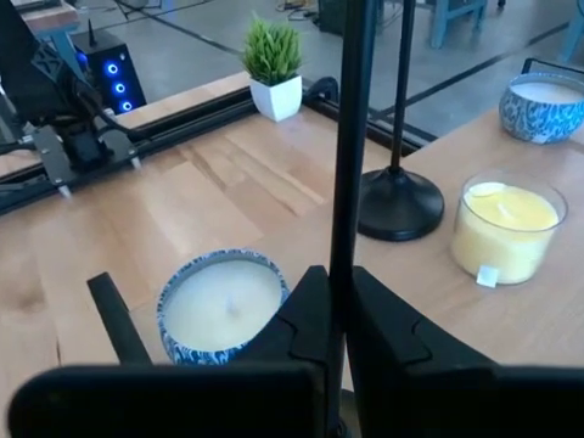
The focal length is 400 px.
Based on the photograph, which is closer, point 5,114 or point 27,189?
point 27,189

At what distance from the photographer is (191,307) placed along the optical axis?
7.12 inches

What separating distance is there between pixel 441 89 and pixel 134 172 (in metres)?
2.47

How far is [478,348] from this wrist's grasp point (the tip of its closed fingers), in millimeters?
116

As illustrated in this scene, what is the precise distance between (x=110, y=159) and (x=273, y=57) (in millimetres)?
294

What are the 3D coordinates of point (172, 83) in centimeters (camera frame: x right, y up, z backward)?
(-90.8, 103.1, -301.1)

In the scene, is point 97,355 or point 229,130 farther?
point 229,130

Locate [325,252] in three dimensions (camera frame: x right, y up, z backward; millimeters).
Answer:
(21, -20, -242)

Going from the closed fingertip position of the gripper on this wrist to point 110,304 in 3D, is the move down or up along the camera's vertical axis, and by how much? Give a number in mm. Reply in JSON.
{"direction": "down", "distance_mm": 22}

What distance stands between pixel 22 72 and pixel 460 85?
268.7 centimetres

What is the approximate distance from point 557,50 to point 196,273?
3610 mm

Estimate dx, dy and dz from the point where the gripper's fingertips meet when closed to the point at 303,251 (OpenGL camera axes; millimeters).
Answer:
(-6, -2, -135)

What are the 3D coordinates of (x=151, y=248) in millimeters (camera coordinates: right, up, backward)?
(-167, -36, -476)

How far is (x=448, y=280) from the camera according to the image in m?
0.22

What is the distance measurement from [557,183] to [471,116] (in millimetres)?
2263

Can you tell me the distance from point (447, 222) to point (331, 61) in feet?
10.26

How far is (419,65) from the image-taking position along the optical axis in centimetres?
294.7

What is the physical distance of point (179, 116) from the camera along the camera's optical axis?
0.69 metres

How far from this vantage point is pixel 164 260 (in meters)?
0.46

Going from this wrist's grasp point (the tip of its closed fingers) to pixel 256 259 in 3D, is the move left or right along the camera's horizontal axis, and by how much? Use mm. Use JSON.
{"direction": "left", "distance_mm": 31}

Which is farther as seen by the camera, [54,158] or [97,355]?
[54,158]

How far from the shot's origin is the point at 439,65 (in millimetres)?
2907

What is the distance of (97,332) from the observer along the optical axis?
1.282 ft

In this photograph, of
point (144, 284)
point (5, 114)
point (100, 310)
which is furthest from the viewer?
point (5, 114)

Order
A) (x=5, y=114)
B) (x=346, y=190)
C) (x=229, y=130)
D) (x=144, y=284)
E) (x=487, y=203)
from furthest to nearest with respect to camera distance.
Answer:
(x=5, y=114) → (x=229, y=130) → (x=144, y=284) → (x=487, y=203) → (x=346, y=190)

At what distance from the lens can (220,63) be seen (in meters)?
3.21

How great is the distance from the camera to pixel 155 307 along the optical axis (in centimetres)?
22.1
